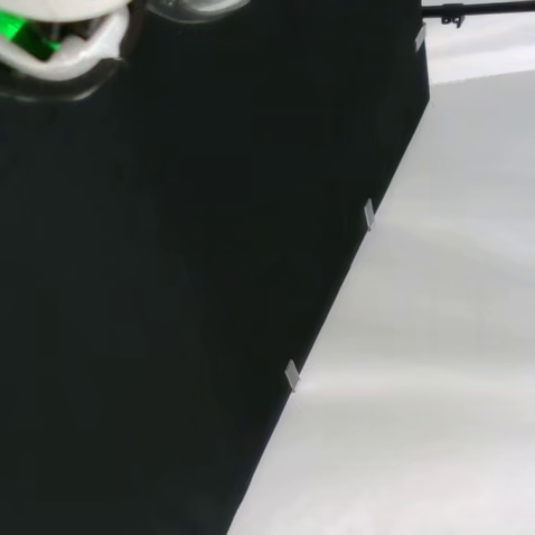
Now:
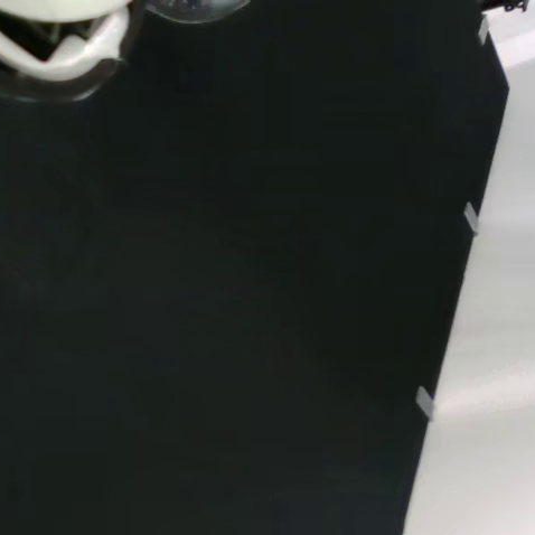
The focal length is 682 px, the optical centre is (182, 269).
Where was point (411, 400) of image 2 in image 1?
[280, 370]
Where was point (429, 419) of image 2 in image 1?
[292, 390]
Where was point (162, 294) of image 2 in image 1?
[74, 233]
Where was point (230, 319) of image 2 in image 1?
[133, 269]
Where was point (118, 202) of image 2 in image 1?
[47, 130]
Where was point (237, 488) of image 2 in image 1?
[107, 430]
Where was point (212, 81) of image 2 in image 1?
[164, 27]
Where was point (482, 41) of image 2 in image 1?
[417, 48]
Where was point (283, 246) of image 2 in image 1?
[198, 208]
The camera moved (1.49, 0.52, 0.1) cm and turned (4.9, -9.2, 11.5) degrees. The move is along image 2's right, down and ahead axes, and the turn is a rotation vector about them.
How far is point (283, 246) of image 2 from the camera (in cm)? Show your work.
Same point in image 1: (198, 208)
Lens distortion: small
Corrected for the turn = (198, 208) rotated by (-4.9, 9.2, -11.5) degrees = (301, 253)
Shift in x = 301 − 283 = 18 px
Pixels from centre = 301 − 182 = 119 px
Depth = (focal length × move right − pixels from centre × move ahead) ÷ shift = (682 × 1.49 − 119 × 0.1) ÷ 18 = (1016.18 − 11.9) ÷ 18 = 1004.28 ÷ 18 = 55.8 cm
